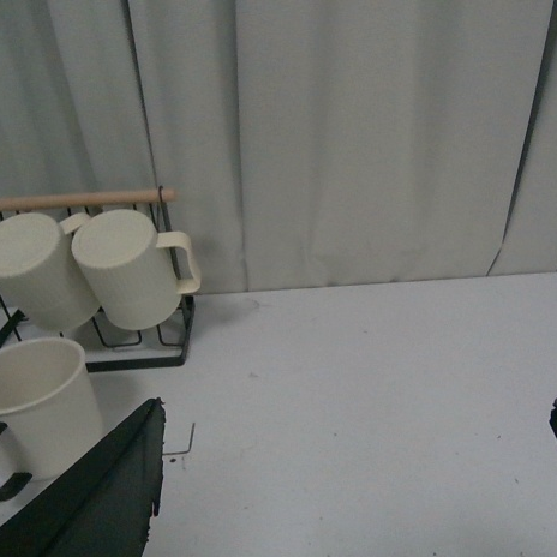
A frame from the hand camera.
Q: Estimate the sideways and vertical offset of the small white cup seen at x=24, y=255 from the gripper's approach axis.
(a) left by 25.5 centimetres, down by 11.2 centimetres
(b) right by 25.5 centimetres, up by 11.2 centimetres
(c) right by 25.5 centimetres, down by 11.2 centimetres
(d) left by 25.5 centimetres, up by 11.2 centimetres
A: (a) left by 25.5 centimetres, down by 11.2 centimetres
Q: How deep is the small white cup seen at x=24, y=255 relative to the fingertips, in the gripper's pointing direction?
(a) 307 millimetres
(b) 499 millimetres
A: (a) 307 millimetres
